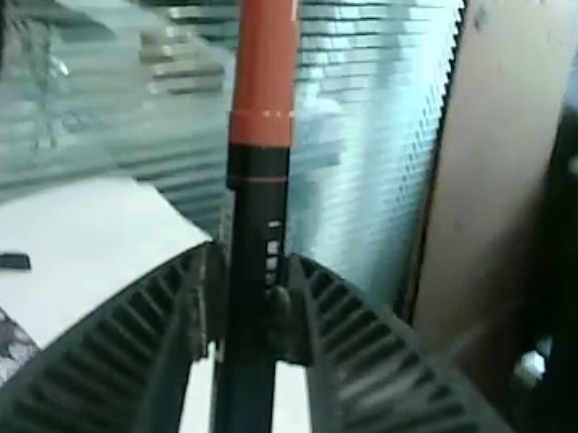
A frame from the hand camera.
**Question:** which is deeper the point at [316, 147] or the marker at [268, 71]
Use a full sentence.
**Answer:** Comparing how far the point at [316, 147] and the marker at [268, 71] are from the camera, the farther is the point at [316, 147].

**Question:** If I'm looking through this camera, how far away is the point at [440, 314] (meters)? Use a full sentence.
**Answer:** In camera coordinates, the point at [440, 314] has a depth of 1.678 meters.

**Question:** Does the point at [248, 300] appear deeper in the image than the point at [446, 34]? (yes/no)
**Answer:** No

